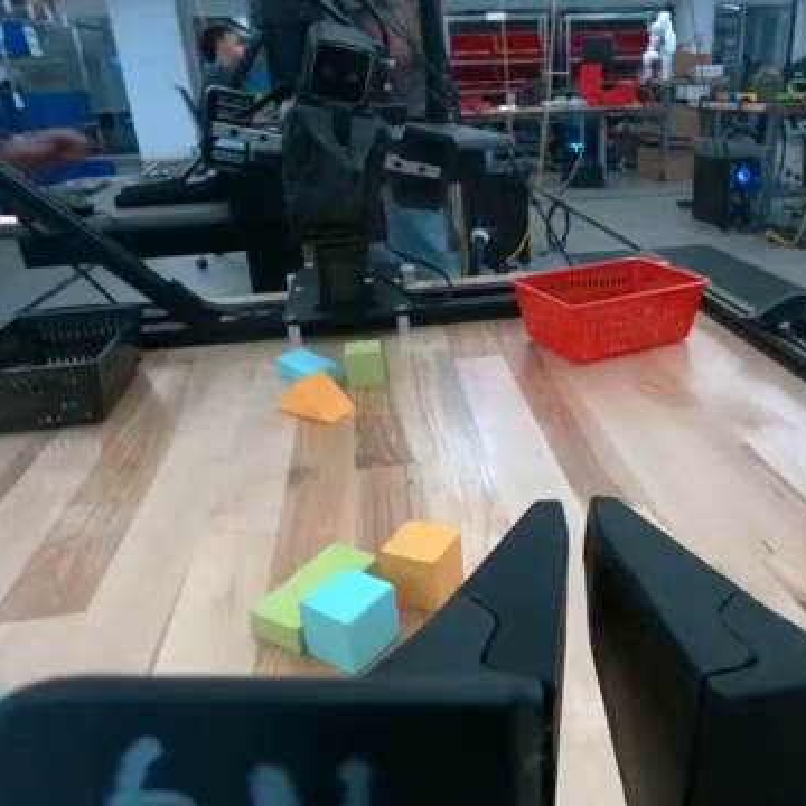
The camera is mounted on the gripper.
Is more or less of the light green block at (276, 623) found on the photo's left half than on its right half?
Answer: More.
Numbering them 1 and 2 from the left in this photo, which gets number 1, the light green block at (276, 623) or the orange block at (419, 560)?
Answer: The light green block.
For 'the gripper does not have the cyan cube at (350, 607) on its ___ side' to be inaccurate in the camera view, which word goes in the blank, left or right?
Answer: Left.
